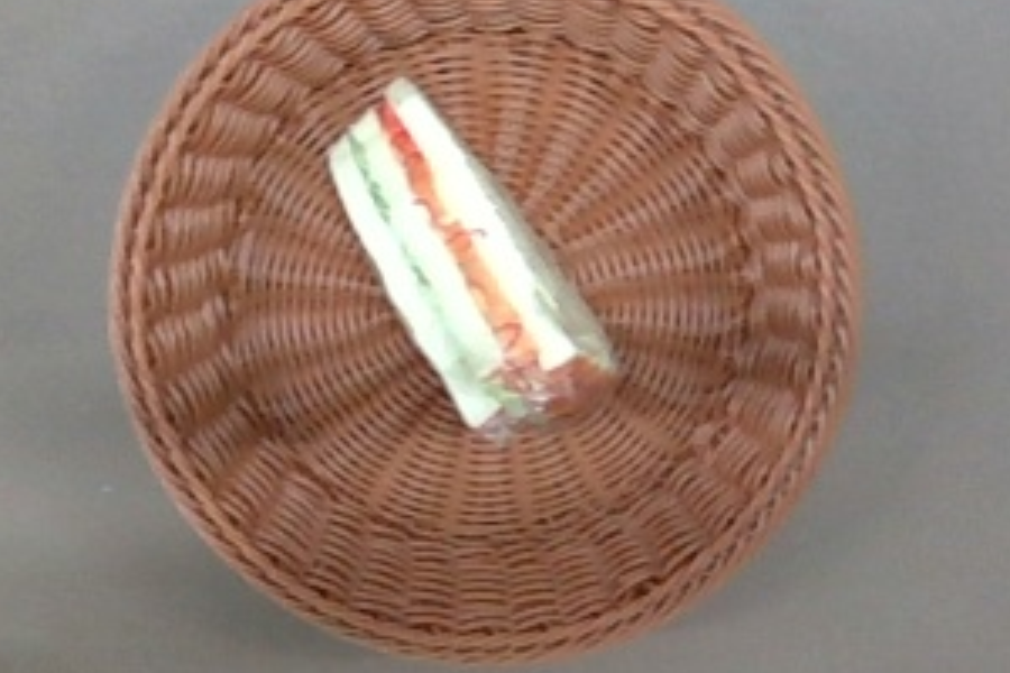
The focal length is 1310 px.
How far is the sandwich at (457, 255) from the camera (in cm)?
47.7
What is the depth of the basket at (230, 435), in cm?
51.5
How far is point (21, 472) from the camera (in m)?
0.583
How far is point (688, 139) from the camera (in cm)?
53.7
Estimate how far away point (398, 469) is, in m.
0.568
